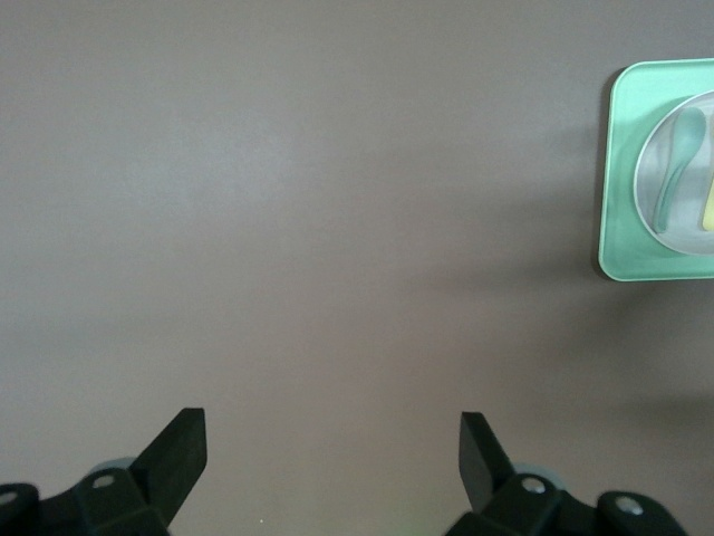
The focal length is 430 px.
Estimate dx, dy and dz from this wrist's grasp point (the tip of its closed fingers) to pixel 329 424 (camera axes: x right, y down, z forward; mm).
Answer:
(-34, 156, 455)

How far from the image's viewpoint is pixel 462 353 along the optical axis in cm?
59.4

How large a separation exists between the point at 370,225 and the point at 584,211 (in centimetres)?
27.4

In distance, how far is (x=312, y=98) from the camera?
0.532m

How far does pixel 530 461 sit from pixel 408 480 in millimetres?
179

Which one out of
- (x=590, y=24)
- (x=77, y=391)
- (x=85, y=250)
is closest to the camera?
(x=590, y=24)

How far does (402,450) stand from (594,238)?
1.292 feet

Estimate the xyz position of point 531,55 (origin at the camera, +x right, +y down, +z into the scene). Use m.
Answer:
(0.206, -0.262, 0.516)

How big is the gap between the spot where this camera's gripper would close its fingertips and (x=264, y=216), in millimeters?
435

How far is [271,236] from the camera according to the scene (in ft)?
1.859

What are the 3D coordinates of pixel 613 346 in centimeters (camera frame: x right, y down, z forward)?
(34.6, 10.1, 58.8)

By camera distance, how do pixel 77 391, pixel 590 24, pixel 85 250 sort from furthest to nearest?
pixel 77 391 → pixel 85 250 → pixel 590 24

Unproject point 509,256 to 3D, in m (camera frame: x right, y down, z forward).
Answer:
(0.195, -0.022, 0.566)

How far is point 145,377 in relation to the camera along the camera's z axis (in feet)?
2.001

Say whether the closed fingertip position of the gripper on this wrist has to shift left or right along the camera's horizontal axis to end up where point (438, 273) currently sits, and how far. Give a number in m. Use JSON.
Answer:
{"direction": "right", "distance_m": 0.114}

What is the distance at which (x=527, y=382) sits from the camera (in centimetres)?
60.0

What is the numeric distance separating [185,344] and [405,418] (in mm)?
326

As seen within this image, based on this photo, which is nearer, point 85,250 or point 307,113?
point 307,113

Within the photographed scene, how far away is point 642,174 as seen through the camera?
0.533 metres

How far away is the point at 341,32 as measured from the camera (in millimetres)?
516

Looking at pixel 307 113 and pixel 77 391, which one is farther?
pixel 77 391

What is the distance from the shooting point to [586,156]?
21.22 inches

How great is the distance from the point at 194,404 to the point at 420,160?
0.461 meters

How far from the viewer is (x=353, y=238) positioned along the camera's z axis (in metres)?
0.565

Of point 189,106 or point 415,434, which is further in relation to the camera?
point 415,434

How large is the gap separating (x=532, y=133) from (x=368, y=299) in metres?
0.295

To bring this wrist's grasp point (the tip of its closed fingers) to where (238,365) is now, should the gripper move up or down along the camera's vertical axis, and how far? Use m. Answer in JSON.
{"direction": "down", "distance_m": 0.067}
